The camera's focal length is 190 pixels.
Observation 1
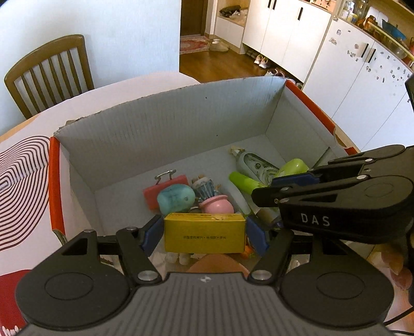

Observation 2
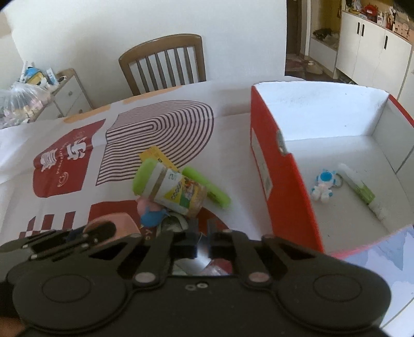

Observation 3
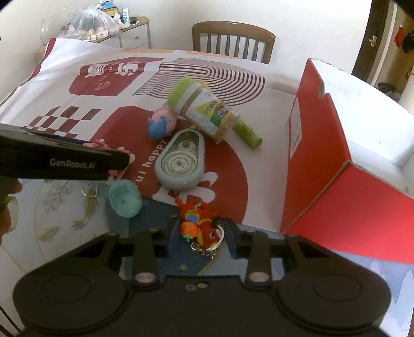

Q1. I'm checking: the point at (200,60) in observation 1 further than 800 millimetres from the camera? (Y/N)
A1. Y.

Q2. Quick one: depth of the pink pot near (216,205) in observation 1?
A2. Looks like 194 millimetres.

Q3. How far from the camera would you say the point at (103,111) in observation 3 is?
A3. 272 millimetres, roughly.

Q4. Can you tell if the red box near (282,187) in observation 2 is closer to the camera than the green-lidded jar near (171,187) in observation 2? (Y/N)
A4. Y.

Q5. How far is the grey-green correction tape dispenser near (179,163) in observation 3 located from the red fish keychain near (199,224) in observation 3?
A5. It's about 67 millimetres.

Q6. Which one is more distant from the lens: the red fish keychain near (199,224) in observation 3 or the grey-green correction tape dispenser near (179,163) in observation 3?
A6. It would be the grey-green correction tape dispenser.

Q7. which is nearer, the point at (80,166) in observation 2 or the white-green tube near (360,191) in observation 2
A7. The white-green tube near (360,191) in observation 2 is the nearer one.

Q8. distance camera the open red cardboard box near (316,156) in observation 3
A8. That's 130 millimetres.

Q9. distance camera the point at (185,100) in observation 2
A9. Roughly 403 millimetres.

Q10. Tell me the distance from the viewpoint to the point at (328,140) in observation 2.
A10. Around 280 millimetres.

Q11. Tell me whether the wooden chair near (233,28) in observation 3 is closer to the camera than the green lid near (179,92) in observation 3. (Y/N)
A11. N.

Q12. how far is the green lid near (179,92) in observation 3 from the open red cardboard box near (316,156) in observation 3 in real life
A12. Just about 152 millimetres.

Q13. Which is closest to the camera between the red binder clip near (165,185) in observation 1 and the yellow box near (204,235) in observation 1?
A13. Should be the yellow box.

